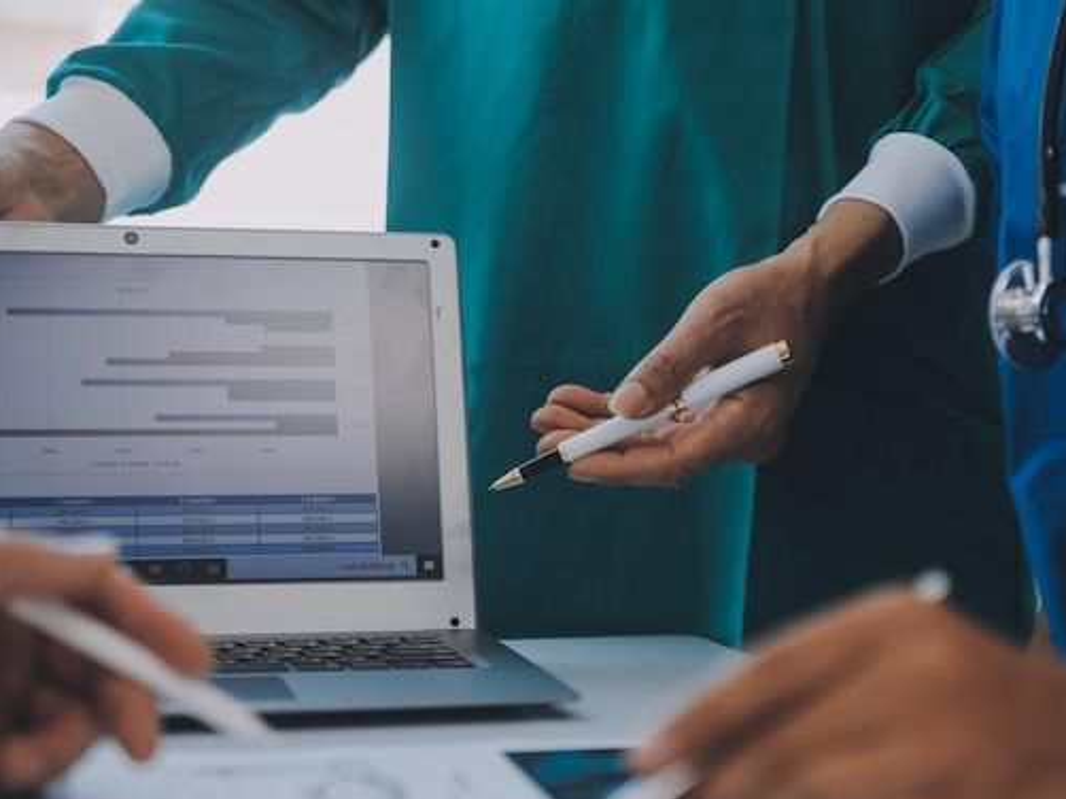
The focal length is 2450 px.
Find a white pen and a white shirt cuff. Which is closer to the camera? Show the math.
White pen: pixel (682, 776), depth ≈ 74.2 cm
White shirt cuff: pixel (109, 141), depth ≈ 124.0 cm
Compare the depths: 74.2 < 124.0
Closer to the camera: white pen
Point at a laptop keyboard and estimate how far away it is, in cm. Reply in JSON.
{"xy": [334, 653], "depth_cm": 107.6}
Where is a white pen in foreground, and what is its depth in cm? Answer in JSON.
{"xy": [678, 406], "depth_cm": 114.7}
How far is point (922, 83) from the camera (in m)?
1.26
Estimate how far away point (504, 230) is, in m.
1.27
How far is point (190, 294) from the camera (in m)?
1.16
